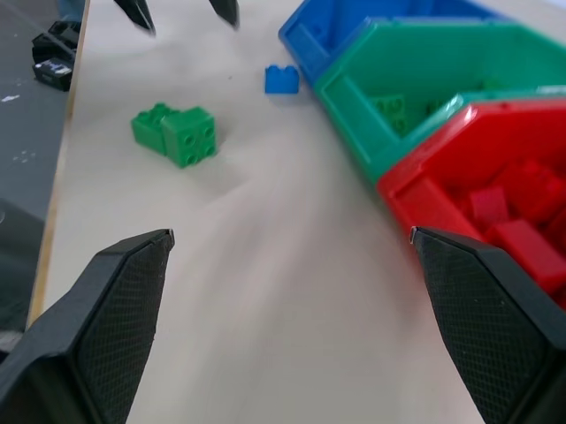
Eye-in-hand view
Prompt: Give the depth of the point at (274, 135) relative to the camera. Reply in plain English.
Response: Approximately 28.9cm.

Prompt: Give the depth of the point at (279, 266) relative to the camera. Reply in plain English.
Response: Approximately 20.0cm.

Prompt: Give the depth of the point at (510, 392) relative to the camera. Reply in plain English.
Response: Approximately 6.2cm.

